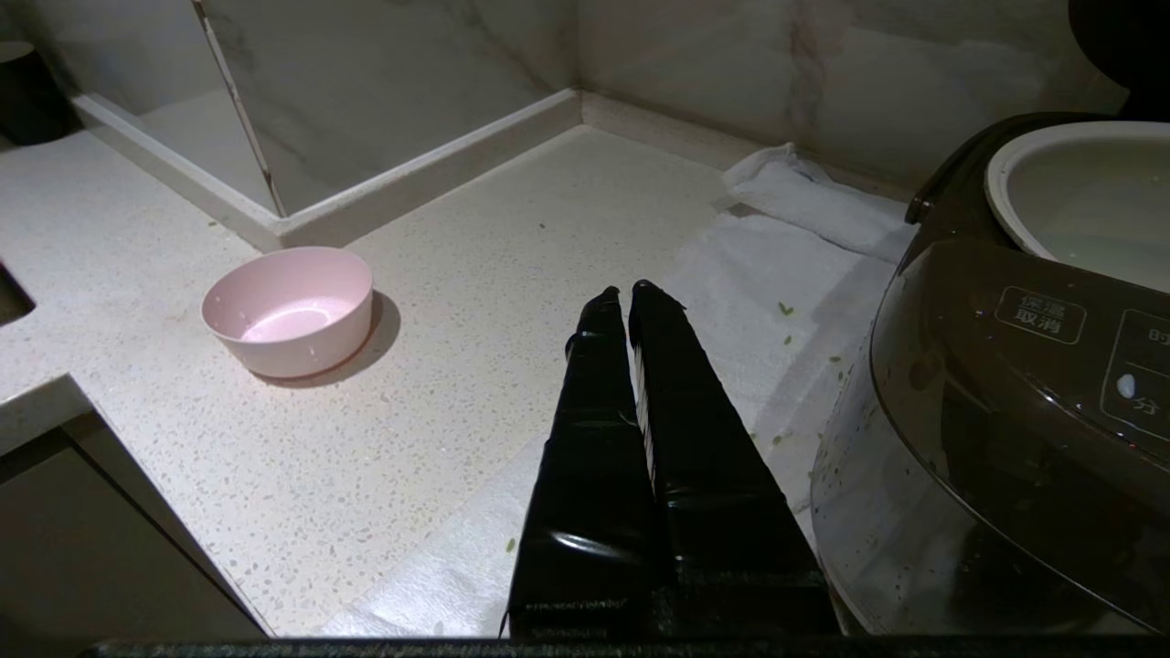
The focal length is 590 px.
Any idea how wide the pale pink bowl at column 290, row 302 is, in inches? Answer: About 4.7 inches across.
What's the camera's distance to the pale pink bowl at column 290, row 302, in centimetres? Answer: About 48.5 centimetres.
